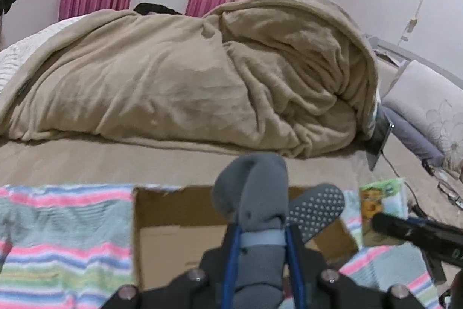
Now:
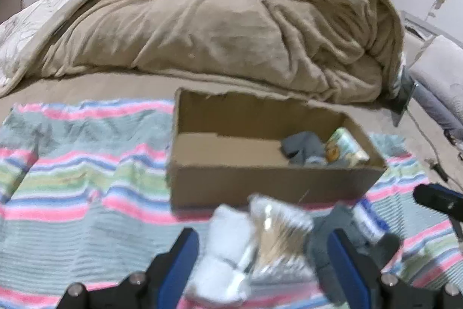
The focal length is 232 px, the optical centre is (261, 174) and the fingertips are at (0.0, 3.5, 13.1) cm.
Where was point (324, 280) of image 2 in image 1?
out of view
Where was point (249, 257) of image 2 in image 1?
out of view
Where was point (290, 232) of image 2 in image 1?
out of view
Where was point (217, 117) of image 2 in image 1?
[178, 209]
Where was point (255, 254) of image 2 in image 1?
out of view
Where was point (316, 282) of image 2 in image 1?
out of view
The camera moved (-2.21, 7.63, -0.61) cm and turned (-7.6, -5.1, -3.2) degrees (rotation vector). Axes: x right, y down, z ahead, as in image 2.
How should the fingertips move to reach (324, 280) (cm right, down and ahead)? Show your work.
Same point in image 1: out of view, so can't triangulate
Depth by eye ≈ 23.1 cm
Right of the camera ≈ 7.1 cm
Down from the camera ≈ 11.8 cm
Offset = (right, down, depth) - fingertips = (7.1, 11.8, 23.1) - (0.0, 3.5, 13.1) = (7.1, 8.3, 10.0) cm
Is that point where the fingertips would close? no
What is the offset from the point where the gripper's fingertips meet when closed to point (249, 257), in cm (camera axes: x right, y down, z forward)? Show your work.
Same point in image 1: out of view, so can't triangulate
Depth by eye ≈ 18.6 cm
Right of the camera ≈ -1.0 cm
Down from the camera ≈ 7.0 cm
Offset = (right, down, depth) - fingertips = (-1.0, 7.0, 18.6) - (0.0, 3.5, 13.1) = (-1.0, 3.5, 5.5) cm
Is that point where the fingertips would close? no
